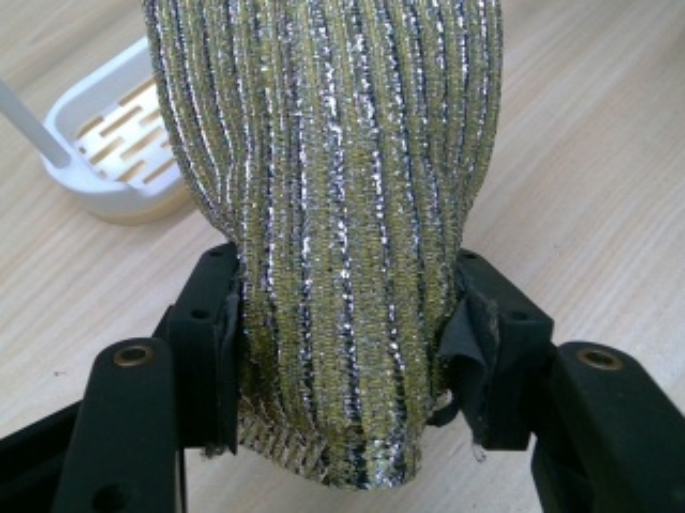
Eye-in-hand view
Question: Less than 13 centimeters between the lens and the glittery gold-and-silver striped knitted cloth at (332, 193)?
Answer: Yes.

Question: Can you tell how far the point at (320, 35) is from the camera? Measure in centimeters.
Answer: 7.5 centimeters or so.

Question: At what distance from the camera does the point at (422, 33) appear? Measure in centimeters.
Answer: Looks like 7.9 centimeters.

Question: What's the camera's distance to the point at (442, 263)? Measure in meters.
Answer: About 0.083 meters.

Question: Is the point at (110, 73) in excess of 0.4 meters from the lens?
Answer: No.

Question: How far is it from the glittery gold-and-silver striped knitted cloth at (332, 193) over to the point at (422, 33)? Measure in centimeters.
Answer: Best guess: 3.1 centimeters.

